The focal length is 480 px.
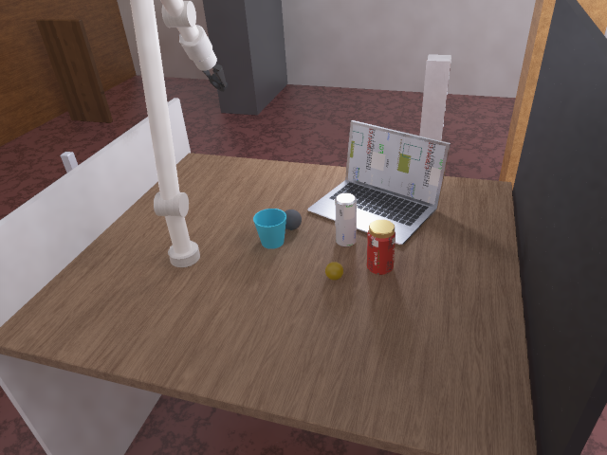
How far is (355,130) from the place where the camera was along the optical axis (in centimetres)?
140.1

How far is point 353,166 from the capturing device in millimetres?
1448

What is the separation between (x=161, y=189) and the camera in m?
1.090

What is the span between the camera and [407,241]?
121.9cm

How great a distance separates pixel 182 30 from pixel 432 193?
0.776 m

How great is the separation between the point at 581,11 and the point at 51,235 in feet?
4.163

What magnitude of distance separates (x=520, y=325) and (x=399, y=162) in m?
0.562

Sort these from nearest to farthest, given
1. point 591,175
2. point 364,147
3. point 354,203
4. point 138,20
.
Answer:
1. point 591,175
2. point 138,20
3. point 354,203
4. point 364,147

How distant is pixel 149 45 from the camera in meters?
0.963

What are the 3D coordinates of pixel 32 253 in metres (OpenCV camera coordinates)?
(-0.637, 0.061, 1.117)

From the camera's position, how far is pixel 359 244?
123.0 cm

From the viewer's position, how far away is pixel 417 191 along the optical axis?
52.87 inches

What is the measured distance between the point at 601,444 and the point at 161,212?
1.527 metres

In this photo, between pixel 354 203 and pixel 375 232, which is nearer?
pixel 375 232

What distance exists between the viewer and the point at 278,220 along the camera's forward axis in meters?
1.254

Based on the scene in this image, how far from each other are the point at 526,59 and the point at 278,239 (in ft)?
5.439

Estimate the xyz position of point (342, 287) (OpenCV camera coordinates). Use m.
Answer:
(0.091, 0.139, 1.099)

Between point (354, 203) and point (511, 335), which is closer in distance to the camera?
point (511, 335)

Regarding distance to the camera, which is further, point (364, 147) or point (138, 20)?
point (364, 147)

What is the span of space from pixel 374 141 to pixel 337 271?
465 millimetres

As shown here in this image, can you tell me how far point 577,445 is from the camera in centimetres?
64.4

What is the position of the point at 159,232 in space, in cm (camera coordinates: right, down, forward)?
(-40.1, 1.5, 132.5)

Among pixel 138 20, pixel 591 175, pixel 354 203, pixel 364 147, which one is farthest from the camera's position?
pixel 364 147
